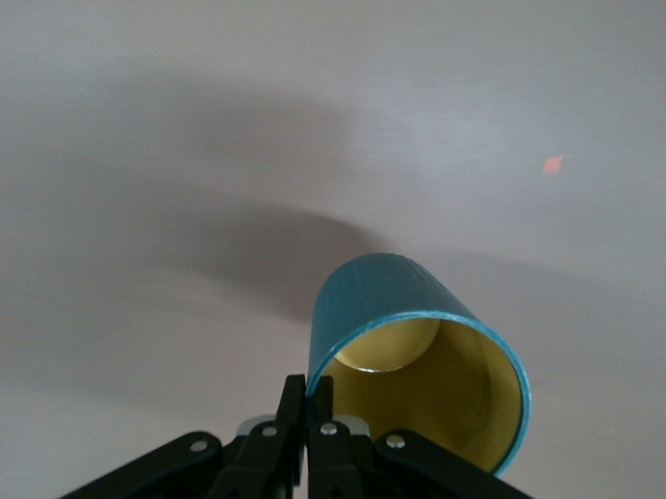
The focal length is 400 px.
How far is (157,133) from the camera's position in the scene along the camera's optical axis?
0.871 feet

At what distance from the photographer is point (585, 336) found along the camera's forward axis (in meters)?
0.30

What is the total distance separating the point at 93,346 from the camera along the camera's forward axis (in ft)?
1.02

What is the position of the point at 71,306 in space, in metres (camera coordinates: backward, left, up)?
(-0.300, 0.199, -0.041)

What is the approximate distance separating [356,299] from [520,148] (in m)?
0.18

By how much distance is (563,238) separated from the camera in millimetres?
280

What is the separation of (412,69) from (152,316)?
0.25 m

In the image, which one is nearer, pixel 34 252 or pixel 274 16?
pixel 274 16

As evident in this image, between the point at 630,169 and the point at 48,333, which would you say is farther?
the point at 48,333

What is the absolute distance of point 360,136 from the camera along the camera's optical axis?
0.26 meters

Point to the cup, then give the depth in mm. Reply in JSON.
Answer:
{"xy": [385, 295], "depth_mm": 153}

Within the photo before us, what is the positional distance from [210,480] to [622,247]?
30.1 centimetres

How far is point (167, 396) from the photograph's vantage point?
1.052ft

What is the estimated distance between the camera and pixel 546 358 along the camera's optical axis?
30.6 centimetres

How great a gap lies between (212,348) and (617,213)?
0.31m

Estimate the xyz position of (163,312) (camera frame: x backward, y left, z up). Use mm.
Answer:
(-301, 129, -46)

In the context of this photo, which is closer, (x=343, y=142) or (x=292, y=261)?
(x=343, y=142)

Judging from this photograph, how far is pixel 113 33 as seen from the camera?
250mm
